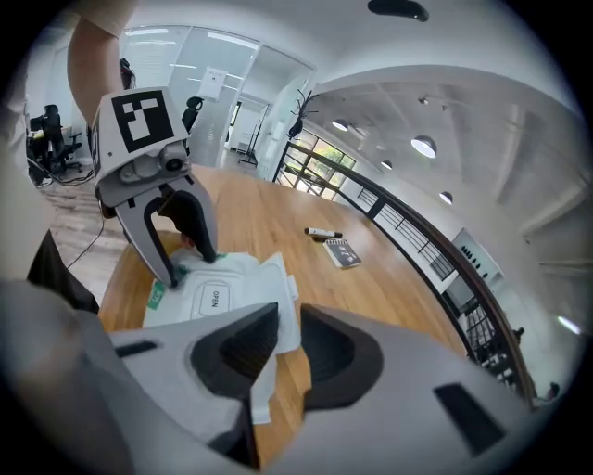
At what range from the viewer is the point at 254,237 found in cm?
28.2

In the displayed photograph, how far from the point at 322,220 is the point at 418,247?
5923mm

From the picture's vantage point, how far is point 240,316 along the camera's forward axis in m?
0.078

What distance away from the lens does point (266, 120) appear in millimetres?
3154

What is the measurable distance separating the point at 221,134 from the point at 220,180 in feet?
7.236

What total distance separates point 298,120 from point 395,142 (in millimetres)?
4417

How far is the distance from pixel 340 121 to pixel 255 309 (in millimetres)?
5071

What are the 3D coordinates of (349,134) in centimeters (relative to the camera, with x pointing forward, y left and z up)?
(411.2, -210.9, 358.5)

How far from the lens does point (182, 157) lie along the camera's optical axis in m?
0.104

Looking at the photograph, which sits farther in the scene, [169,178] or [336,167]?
[336,167]

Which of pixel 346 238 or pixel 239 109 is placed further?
pixel 239 109

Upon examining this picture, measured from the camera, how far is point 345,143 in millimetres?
4447

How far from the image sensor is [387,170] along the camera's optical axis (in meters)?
5.106

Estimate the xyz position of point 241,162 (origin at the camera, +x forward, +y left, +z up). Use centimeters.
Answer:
(352.9, 136.6, 204.1)

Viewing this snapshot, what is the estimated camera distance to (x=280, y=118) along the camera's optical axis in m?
2.349

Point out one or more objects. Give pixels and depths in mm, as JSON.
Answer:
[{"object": "marker", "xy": [320, 232], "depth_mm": 382}, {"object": "pack", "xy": [213, 298], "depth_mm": 122}]

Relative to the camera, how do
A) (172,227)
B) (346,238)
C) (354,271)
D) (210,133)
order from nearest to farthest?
1. (172,227)
2. (354,271)
3. (346,238)
4. (210,133)

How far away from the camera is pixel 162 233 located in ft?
0.627
